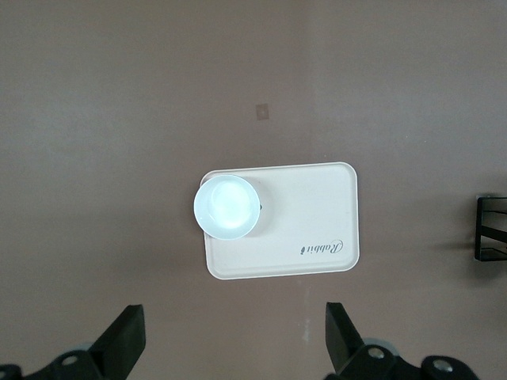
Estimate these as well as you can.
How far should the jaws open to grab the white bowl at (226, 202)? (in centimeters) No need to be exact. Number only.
12
